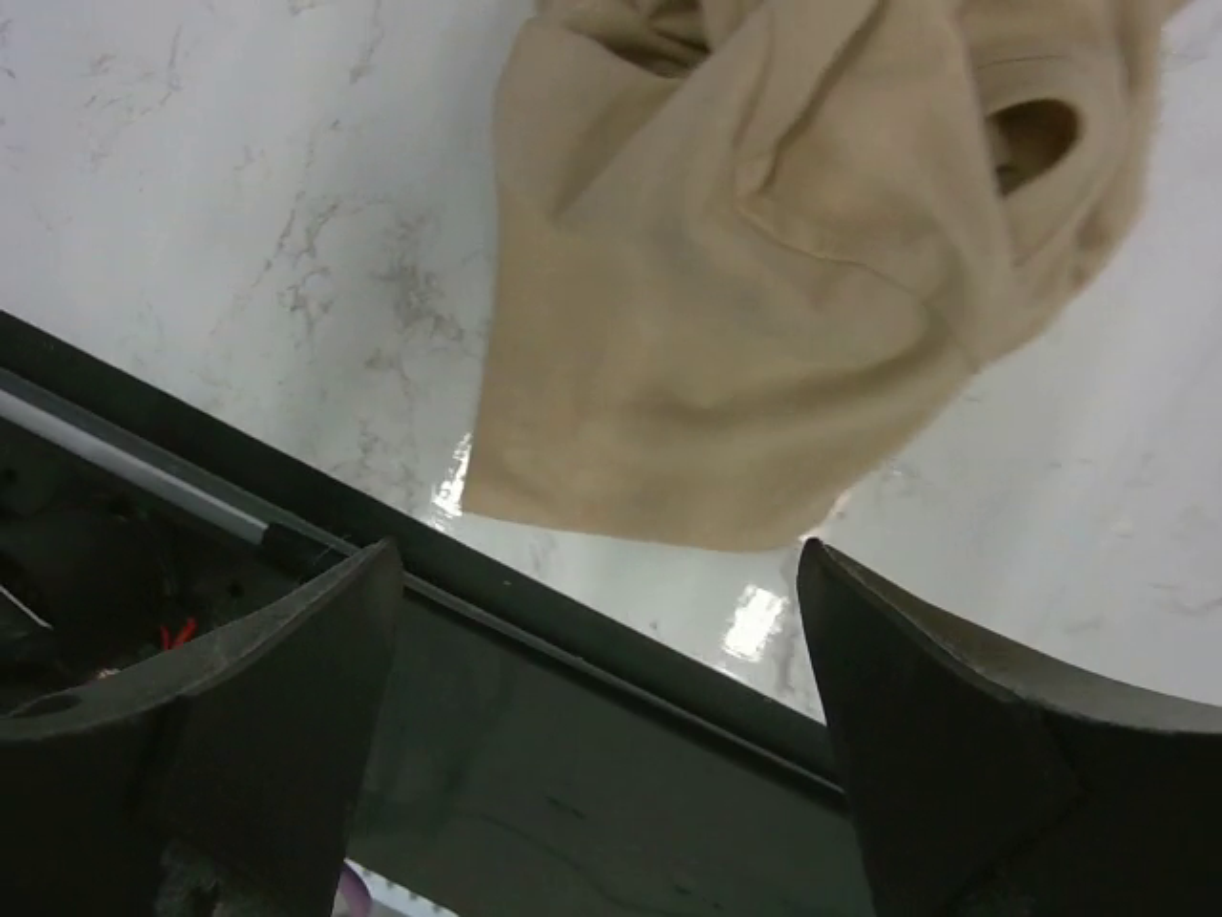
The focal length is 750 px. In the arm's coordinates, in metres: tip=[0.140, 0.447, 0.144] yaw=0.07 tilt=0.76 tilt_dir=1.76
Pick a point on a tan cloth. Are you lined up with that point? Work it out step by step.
Tan cloth: at (787, 214)
Where the gripper would land, going straight down: (640, 478)
Error right in the image ≈ 0.043 m
Error up in the image ≈ 0.077 m
Image right, in the arm's axes = (cos(yaw), sin(yaw)) = (cos(0.07), sin(0.07)) = (0.998, 0.070)
Image up, in the arm's axes = (-sin(yaw), cos(yaw)) = (-0.070, 0.998)
Move = error right × image right + error up × image up = 0.043 × (0.998, 0.070) + 0.077 × (-0.070, 0.998) = (0.038, 0.080) m
Goal = tip + move = (0.140, 0.447) + (0.038, 0.080) = (0.178, 0.527) m
Length of the move = √(0.038² + 0.080²) = 0.089 m
Lined up (within 0.02 m)? 0.089 ≥ 0.02, so no
